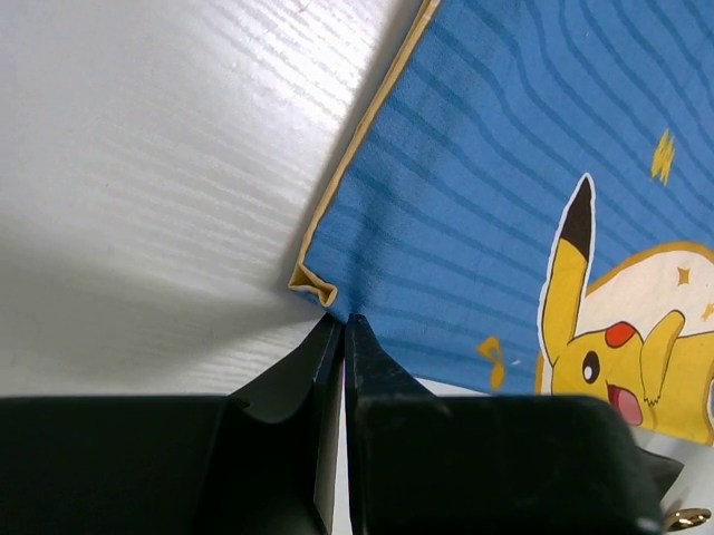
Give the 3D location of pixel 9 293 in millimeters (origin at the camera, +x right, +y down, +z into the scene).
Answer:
(-84, 5, 103)

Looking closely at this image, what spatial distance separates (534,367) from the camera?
0.212 meters

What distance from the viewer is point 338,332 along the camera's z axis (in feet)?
0.443

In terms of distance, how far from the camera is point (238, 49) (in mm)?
109

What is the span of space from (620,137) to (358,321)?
0.139m

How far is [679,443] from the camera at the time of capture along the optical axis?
0.361 metres

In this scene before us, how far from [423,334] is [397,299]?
23 mm

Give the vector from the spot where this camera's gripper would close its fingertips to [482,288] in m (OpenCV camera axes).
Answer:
(0.055, -0.010, 0.026)

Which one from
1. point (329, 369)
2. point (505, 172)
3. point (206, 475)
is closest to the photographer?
point (206, 475)

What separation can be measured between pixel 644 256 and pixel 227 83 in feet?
0.726

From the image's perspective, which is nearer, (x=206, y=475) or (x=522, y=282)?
(x=206, y=475)

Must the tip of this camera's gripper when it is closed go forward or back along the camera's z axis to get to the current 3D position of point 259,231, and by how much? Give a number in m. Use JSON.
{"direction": "back", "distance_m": 0.022}

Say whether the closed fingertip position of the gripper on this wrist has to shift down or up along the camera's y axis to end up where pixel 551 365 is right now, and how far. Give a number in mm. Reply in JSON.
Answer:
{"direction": "down", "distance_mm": 30}

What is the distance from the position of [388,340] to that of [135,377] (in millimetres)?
82

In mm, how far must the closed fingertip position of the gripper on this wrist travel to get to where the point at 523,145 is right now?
91

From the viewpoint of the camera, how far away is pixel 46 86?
3.68 inches

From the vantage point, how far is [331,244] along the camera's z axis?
13.5cm

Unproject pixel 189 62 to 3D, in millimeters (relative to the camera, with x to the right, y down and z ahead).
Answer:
(-41, -51, 105)

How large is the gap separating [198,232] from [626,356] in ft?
0.822

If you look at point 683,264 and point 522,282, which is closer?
point 522,282

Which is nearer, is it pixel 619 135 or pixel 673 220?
pixel 619 135

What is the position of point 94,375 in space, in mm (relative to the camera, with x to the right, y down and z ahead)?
(-74, 28, 120)

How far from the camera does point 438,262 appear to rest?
0.157 meters

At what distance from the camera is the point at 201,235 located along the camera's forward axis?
0.395 ft

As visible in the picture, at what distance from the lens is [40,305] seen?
0.108m

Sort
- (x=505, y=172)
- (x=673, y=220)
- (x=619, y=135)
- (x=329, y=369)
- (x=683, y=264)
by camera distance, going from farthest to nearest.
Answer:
(x=683, y=264) > (x=673, y=220) > (x=619, y=135) > (x=505, y=172) > (x=329, y=369)

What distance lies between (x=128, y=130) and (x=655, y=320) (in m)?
0.287
